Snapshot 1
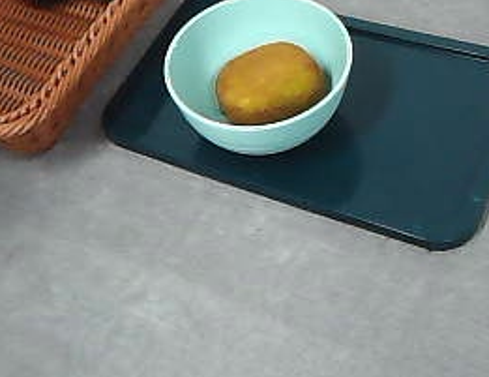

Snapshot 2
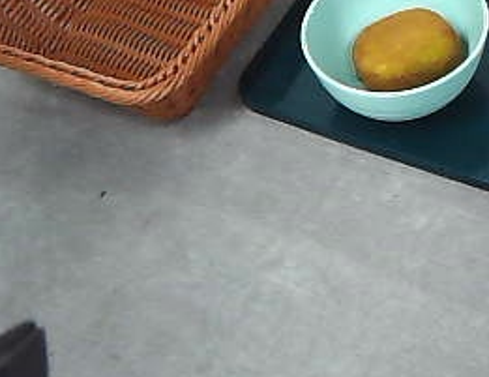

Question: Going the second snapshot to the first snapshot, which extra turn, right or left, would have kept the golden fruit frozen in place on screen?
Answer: left

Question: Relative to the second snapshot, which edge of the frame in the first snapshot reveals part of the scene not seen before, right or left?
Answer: right

